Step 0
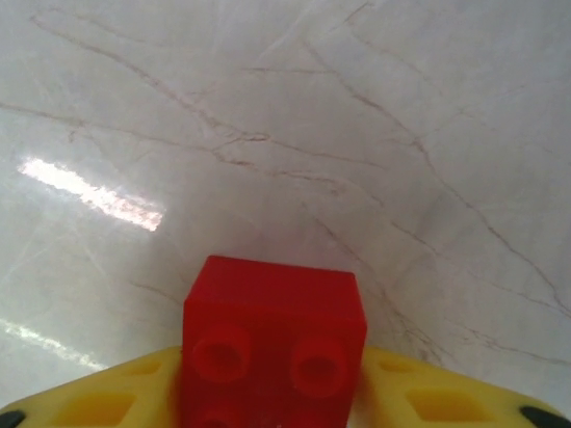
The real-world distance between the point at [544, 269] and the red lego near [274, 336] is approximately 56 millimetres.
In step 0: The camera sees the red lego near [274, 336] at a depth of 72 millimetres.
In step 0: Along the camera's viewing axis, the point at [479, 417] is 66 millimetres out.
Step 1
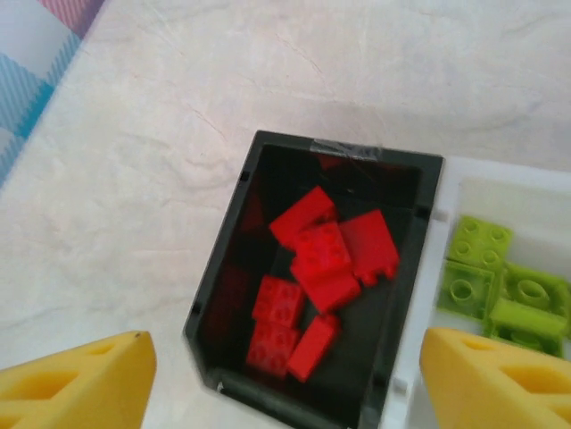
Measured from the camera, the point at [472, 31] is 292 millimetres away.
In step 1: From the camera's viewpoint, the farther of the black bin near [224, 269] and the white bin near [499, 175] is the black bin.
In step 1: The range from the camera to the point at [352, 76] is 318 millimetres.
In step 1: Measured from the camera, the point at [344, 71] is 323 millimetres away.
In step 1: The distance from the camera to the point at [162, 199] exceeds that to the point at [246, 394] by 123 millimetres.
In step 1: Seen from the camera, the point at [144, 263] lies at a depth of 335 millimetres.
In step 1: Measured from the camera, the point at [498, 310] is 190 millimetres away.
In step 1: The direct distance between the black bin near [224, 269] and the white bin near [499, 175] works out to 165 millimetres.
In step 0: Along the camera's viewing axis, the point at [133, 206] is 83 millimetres out.
